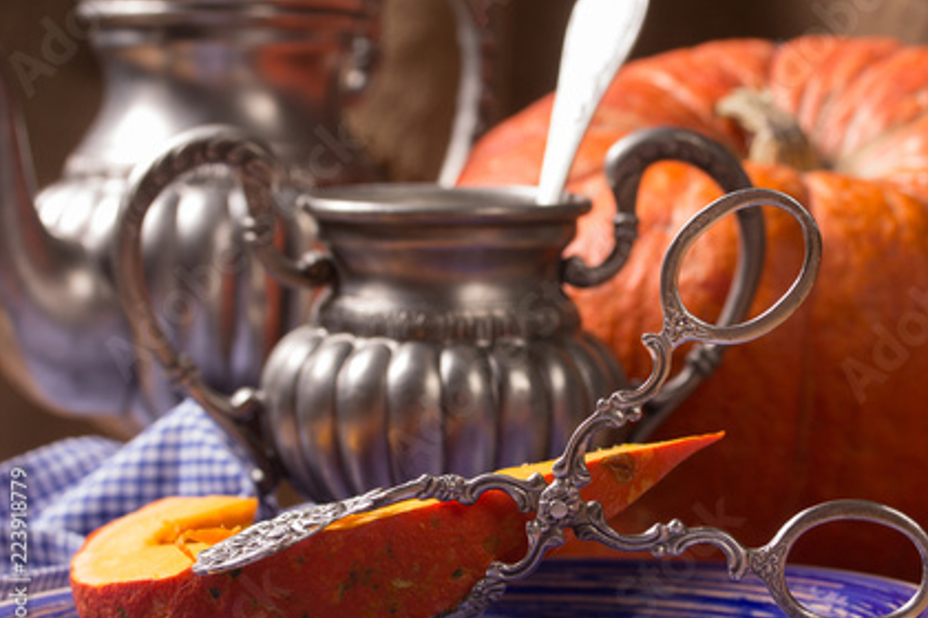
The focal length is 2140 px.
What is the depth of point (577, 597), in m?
0.618
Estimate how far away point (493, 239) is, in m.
0.636
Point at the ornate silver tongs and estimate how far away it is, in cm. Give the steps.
Location: (577, 475)
Endpoints: (193, 568), (902, 515)
Apparent span = √((902 - 193)² + (568 - 515)²) = 711 px
True span ≈ 17.5 cm
Depth = focal length × true span / apparent span = 2140 × 17.5 / 711 = 52.7 cm
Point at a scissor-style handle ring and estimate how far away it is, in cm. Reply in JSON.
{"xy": [831, 513], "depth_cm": 52.1}
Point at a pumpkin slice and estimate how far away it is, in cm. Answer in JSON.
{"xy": [310, 572], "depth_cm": 53.4}
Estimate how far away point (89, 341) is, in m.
0.792
